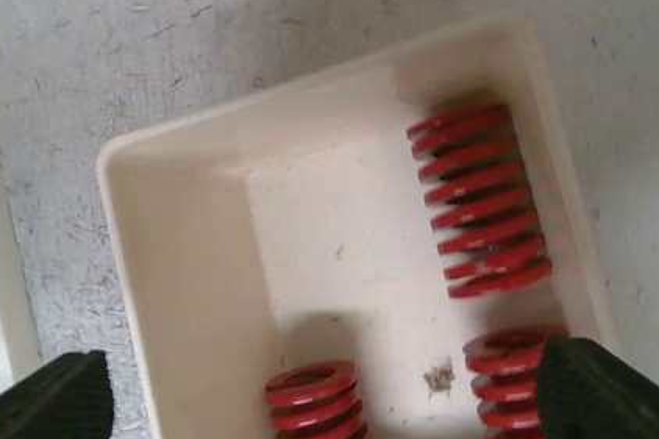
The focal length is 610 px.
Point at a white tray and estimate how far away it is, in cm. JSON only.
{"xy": [269, 217], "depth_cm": 21.0}
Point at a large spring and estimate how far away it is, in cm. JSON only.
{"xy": [505, 358], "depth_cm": 15.9}
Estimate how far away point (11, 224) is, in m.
0.246
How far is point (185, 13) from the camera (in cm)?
22.4
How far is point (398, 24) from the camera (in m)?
0.199
